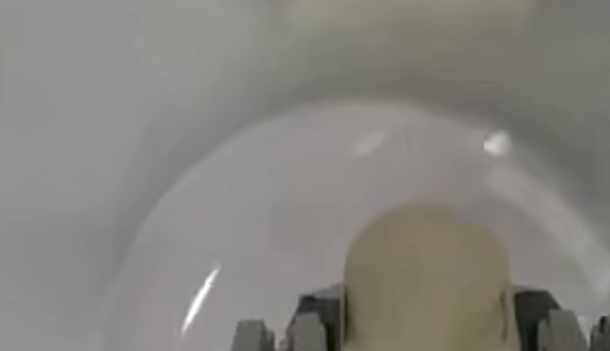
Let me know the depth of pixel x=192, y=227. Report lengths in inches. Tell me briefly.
14.8 inches from the camera.
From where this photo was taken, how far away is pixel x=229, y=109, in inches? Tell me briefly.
About 15.4 inches.
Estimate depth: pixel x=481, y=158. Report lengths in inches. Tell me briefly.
Roughly 14.8 inches from the viewpoint.
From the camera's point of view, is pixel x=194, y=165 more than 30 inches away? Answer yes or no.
No
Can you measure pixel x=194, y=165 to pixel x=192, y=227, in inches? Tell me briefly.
About 1.5 inches apart.
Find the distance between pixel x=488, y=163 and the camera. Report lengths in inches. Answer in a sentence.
It's 14.8 inches away.
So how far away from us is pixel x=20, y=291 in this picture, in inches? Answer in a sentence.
It's about 15.5 inches away.
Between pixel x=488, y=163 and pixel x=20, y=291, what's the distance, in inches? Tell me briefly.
Looks like 11.1 inches.
